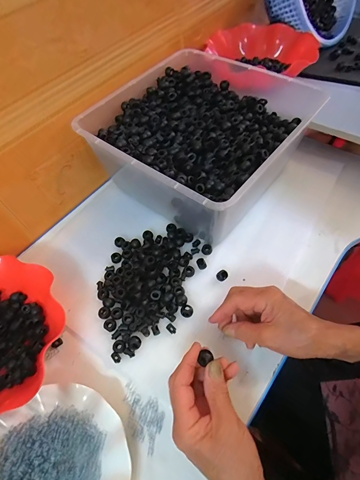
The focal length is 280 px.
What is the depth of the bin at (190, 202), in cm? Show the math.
Edges: (77, 116), (241, 221)
Physical size: about 34.6 cm
Size in the image = sqrt((241 - 77)^2 + (221 - 116)^2) = 195 px
Depth = focal length * physical size / size in the image = 280 * 34.6 / 195 = 49.7 cm
